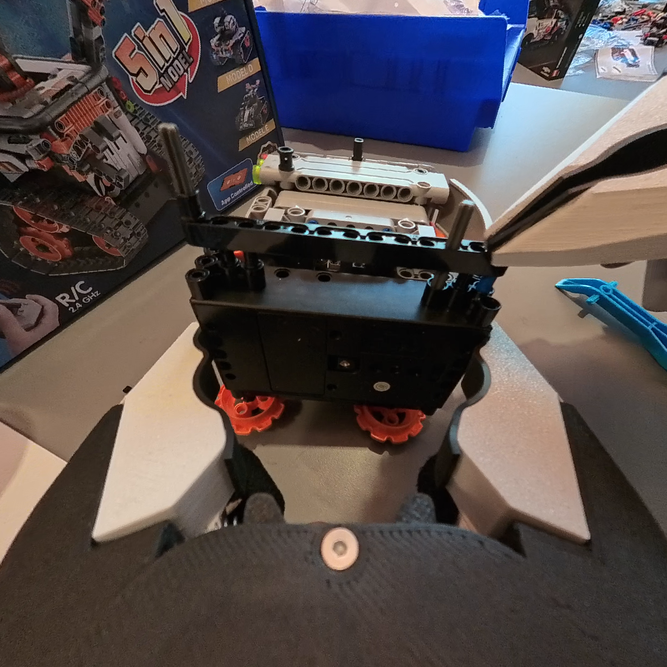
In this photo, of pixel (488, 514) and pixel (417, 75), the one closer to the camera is pixel (488, 514).
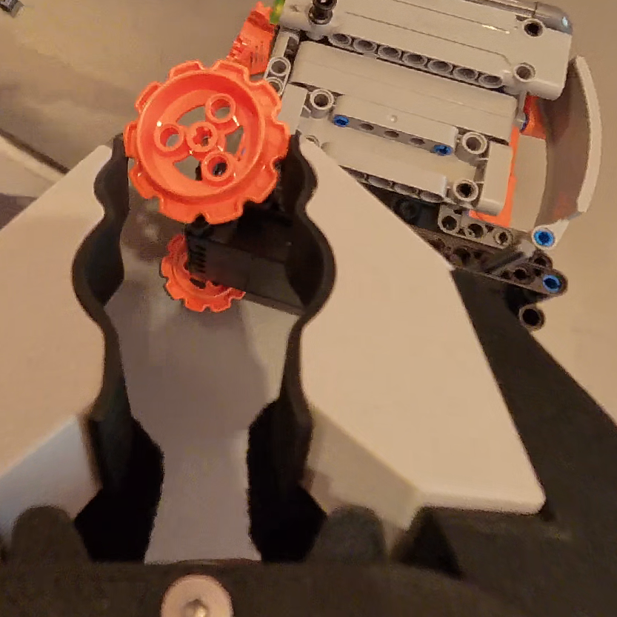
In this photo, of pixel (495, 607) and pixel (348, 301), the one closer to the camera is pixel (495, 607).
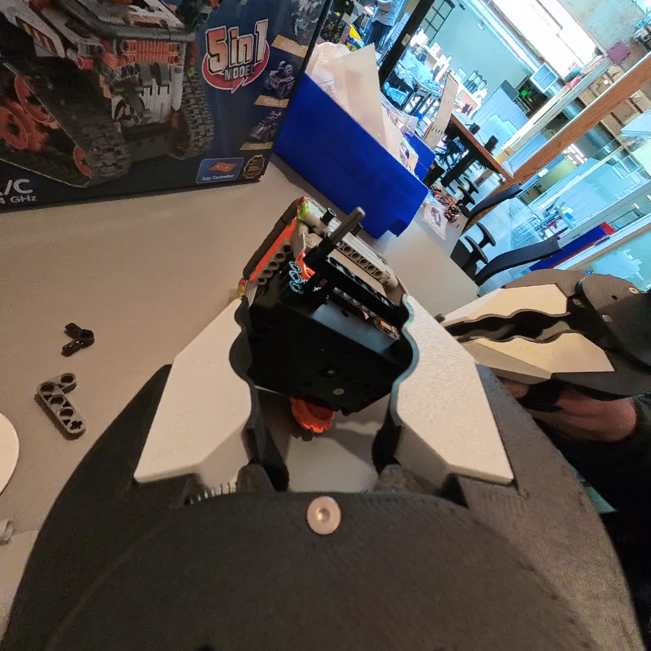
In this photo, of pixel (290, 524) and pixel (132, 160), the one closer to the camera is pixel (290, 524).
